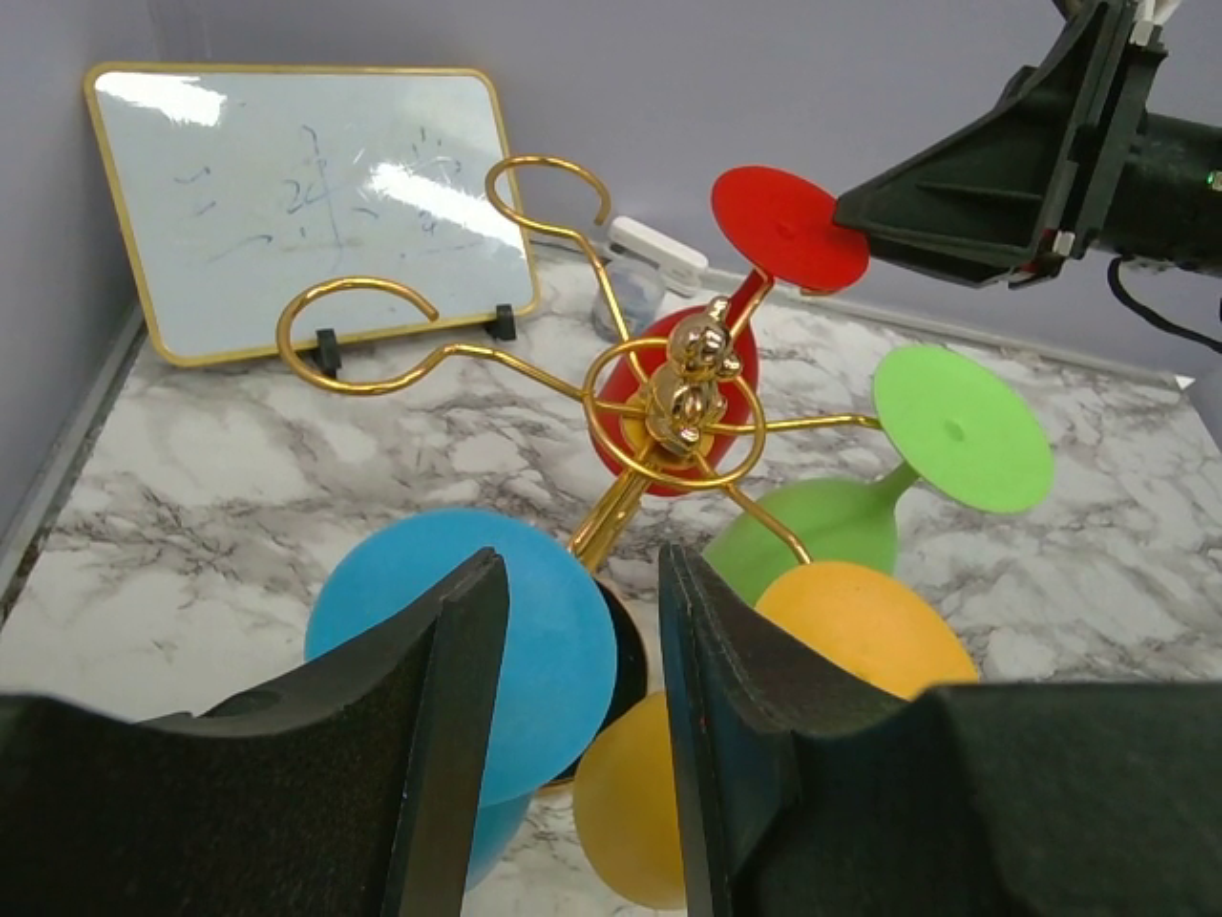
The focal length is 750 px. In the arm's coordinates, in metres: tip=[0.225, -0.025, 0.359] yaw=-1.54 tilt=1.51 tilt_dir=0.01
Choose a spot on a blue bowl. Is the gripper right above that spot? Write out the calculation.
Blue bowl: at (554, 660)
Where the gripper would land: (538, 650)
Gap right in the image ≈ 0.004 m
Gap up in the image ≈ -0.002 m
Image right, in the arm's axes = (cos(yaw), sin(yaw)) = (cos(-1.54), sin(-1.54)) = (0.031, -1.000)
Image up, in the arm's axes = (-sin(yaw), cos(yaw)) = (1.000, 0.031)
Move = gap right * image right + gap up * image up = 0.004 * (0.031, -1.000) + (-0.002) * (1.000, 0.031) = (-0.002, -0.004) m
Target = tip + move = (0.225, -0.025) + (-0.002, -0.004) = (0.223, -0.029) m
Distance to move = sqrt((-0.002)^2 + (-0.004)^2) = 0.004 m
Lined up (within 0.02 m)? 0.004 < 0.02, so yes
